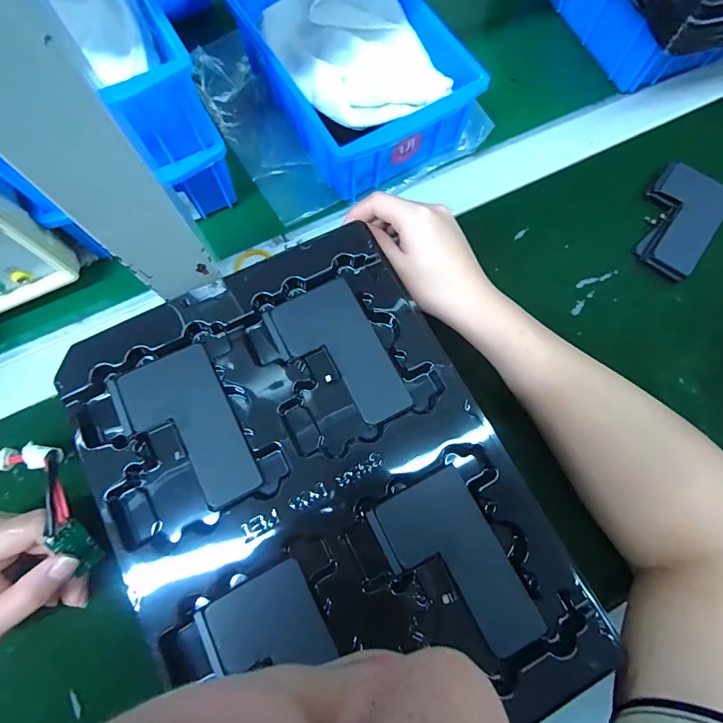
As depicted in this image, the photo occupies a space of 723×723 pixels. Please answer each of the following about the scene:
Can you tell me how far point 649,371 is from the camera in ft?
1.005

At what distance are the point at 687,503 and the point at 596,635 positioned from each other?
0.085m

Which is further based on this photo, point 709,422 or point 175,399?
point 709,422

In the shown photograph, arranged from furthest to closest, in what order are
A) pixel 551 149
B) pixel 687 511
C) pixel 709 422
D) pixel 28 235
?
pixel 551 149 → pixel 709 422 → pixel 28 235 → pixel 687 511

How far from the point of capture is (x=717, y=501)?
21.4cm

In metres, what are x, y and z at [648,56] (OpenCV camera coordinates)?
(0.246, -0.261, 0.346)

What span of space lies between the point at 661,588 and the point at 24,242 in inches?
17.19

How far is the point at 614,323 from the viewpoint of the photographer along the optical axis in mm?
318

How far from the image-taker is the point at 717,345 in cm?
31.6

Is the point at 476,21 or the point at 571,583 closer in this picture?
the point at 571,583

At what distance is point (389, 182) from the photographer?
1.160 feet

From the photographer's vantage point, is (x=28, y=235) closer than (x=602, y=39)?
Yes

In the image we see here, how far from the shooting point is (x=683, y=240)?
32.3 centimetres

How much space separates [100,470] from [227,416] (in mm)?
72

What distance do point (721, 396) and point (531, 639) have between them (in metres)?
0.233

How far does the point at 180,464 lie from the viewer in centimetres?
23.3

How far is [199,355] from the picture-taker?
24.9 centimetres

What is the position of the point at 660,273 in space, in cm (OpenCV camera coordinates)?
(24.1, -7.1, 32.5)

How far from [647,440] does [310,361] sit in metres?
0.202

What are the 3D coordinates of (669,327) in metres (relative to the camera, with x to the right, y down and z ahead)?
(0.244, -0.027, 0.320)

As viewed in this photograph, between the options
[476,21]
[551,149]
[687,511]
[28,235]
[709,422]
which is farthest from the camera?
[476,21]

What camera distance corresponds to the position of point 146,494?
22.8cm

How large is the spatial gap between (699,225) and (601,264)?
82mm
